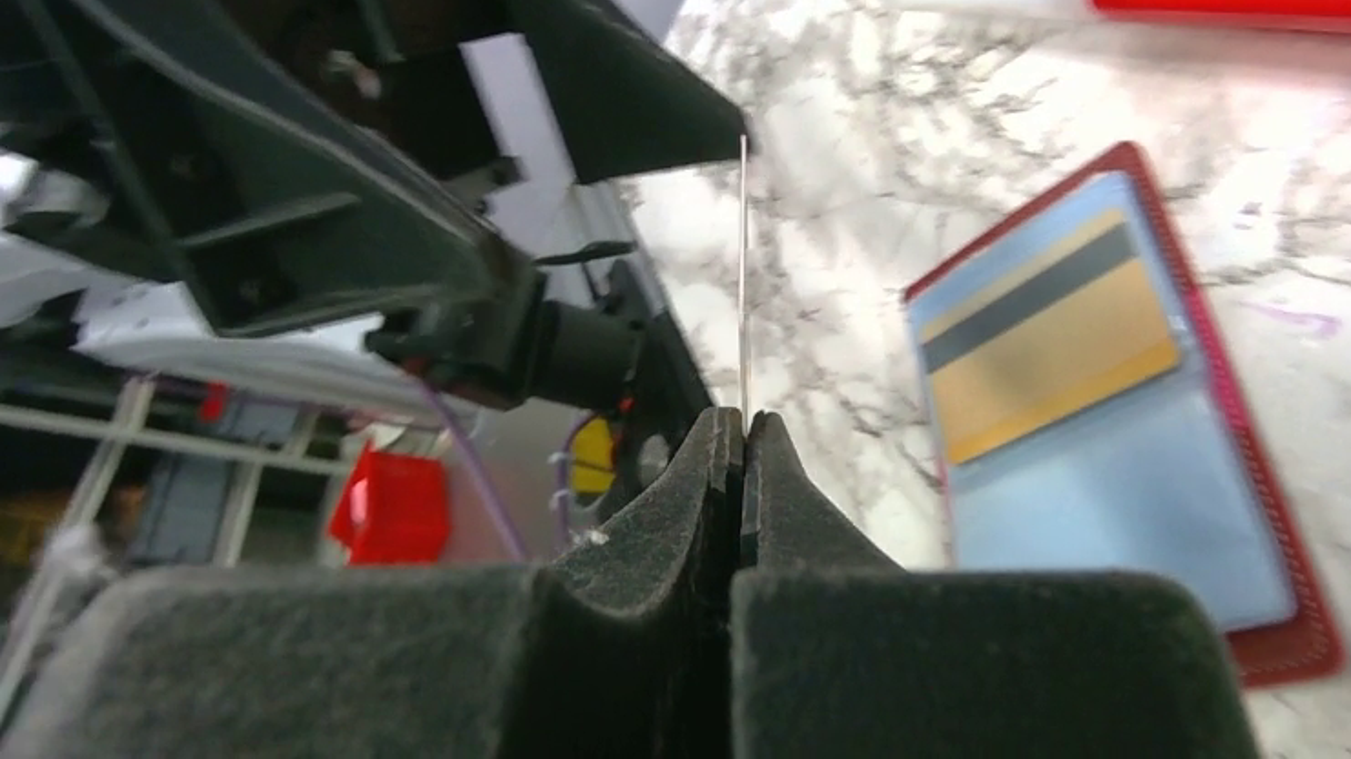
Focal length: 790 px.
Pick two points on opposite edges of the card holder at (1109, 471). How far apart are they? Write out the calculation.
Real span ≈ 9.6 cm
Edge pixels: (952, 519), (1241, 402)
Span in pixels = √((1241 - 952)² + (519 - 402)²) = 312 px
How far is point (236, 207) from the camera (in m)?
0.18
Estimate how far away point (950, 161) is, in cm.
32.2
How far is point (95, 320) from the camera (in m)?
0.44
